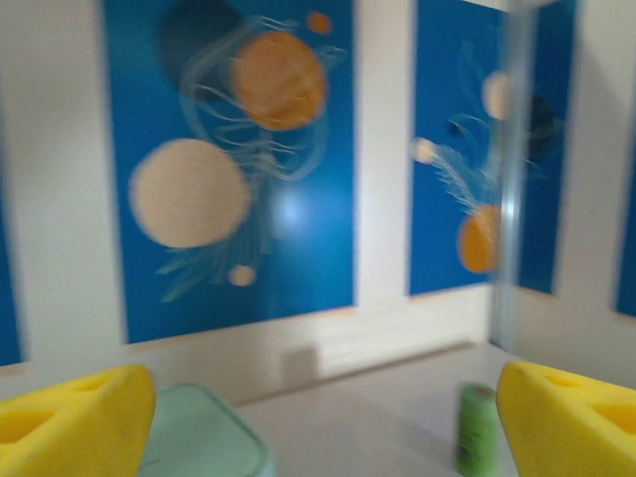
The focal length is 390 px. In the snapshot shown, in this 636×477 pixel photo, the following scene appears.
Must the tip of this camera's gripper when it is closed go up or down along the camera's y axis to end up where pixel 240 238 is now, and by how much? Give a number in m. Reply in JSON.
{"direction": "up", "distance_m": 0.033}

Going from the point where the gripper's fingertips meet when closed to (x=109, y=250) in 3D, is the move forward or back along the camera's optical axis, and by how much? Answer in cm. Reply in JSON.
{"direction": "forward", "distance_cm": 47.9}

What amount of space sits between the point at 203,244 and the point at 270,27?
370 mm

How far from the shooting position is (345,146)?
723 mm

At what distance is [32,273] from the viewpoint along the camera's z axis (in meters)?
0.53

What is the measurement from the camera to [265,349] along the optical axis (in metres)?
0.70

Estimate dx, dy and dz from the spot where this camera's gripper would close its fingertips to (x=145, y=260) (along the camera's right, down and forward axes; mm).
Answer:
(-267, 0, 503)

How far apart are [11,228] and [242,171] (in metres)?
0.33

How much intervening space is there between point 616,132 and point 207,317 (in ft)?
2.65

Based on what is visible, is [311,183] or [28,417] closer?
[28,417]

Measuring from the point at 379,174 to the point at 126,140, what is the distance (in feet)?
1.46

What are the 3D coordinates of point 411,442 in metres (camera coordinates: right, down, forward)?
(0.134, 0.295, 0.559)

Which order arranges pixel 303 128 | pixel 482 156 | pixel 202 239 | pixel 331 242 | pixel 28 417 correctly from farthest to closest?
pixel 482 156
pixel 331 242
pixel 303 128
pixel 202 239
pixel 28 417

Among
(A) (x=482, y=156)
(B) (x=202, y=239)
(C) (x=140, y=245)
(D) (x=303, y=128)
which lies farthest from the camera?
(A) (x=482, y=156)

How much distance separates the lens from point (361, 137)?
0.74 metres

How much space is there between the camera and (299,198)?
2.287 ft

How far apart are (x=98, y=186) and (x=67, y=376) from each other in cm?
28.2

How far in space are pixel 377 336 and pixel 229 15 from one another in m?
0.64

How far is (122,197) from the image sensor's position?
57.1 cm

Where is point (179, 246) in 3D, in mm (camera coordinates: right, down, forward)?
(-220, 14, 616)

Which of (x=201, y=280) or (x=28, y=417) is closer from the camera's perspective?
(x=28, y=417)

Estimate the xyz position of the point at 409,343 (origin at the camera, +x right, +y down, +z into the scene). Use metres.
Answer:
(0.199, 0.230, 0.851)

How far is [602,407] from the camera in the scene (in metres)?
0.07

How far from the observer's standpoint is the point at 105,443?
0.08 m

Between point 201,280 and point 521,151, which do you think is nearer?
point 201,280

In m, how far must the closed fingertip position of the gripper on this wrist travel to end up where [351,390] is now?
0.66

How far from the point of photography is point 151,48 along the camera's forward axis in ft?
1.84
